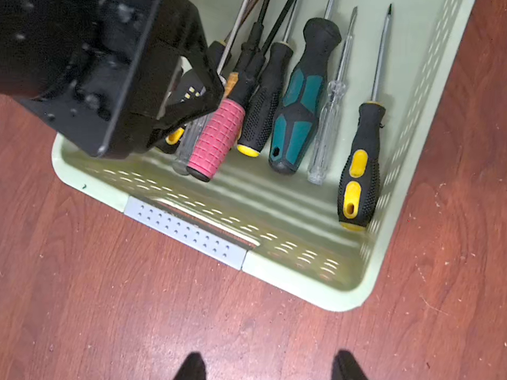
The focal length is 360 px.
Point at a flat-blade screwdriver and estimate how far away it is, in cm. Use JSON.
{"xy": [338, 88], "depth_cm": 27.0}
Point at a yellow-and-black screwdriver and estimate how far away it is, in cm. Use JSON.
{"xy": [359, 178], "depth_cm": 23.9}
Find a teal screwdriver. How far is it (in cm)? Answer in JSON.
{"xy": [294, 124], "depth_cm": 25.1}
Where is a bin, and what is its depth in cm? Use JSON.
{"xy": [258, 219], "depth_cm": 27.4}
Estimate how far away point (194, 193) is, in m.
0.287
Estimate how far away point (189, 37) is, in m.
0.157
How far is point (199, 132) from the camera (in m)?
0.275
